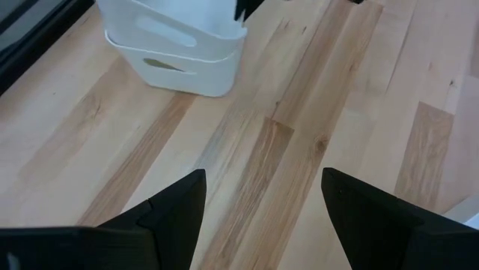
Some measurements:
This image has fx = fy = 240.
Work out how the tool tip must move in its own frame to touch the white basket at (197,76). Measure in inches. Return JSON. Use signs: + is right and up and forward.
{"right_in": -2.3, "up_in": 1.1, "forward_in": 6.8}

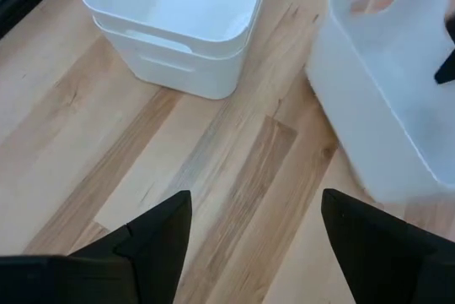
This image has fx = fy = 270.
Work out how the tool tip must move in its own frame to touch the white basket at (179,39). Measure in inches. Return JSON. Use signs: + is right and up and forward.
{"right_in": -2.0, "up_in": 2.7, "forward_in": 5.4}

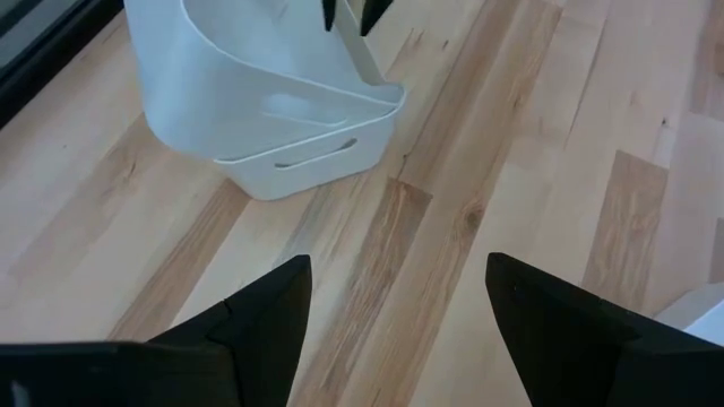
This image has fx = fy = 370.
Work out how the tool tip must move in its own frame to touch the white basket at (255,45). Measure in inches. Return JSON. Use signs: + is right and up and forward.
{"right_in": -4.2, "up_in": 3.1, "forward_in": 9.7}

